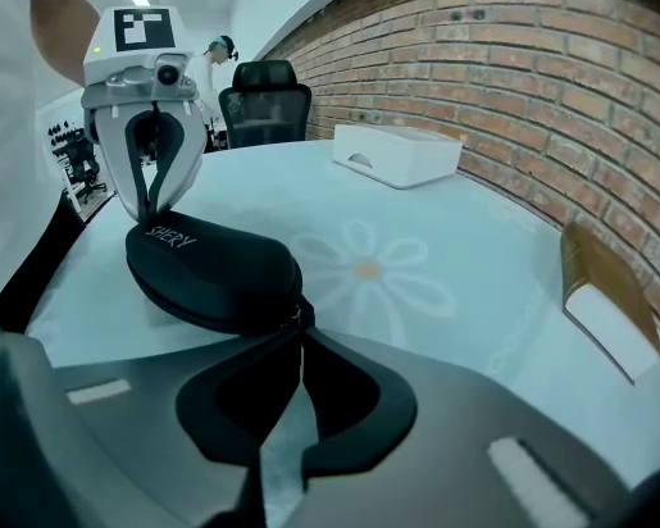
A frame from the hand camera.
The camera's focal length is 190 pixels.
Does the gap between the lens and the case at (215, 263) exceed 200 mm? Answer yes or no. no
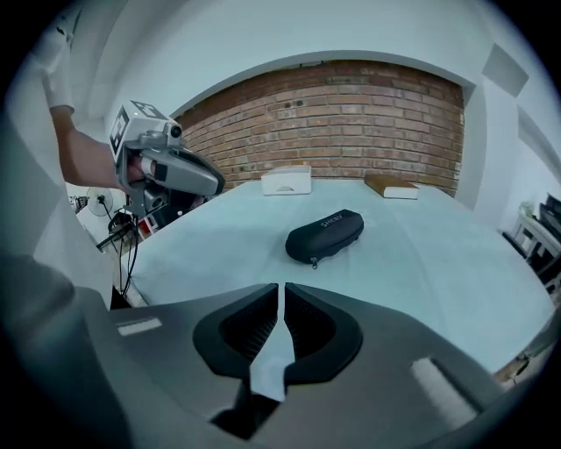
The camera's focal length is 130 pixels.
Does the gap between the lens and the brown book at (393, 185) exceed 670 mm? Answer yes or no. no
